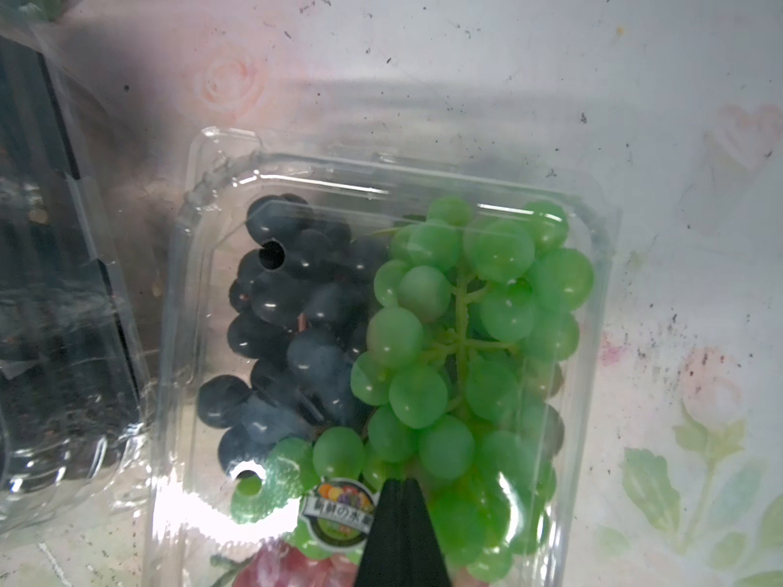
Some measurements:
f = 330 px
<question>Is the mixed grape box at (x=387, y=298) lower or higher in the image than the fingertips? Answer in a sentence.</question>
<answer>In the image, the mixed grape box at (x=387, y=298) appears higher than the fingertips.</answer>
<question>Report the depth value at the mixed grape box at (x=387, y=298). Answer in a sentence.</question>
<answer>I'd estimate 4.8 inches.</answer>
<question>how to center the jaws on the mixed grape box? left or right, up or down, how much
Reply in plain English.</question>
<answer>Needs 0.1 inches to the left and 1.4 inches up to point at the mixed grape box.</answer>
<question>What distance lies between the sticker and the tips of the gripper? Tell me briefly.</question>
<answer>My estimate: 0.7 inches.</answer>
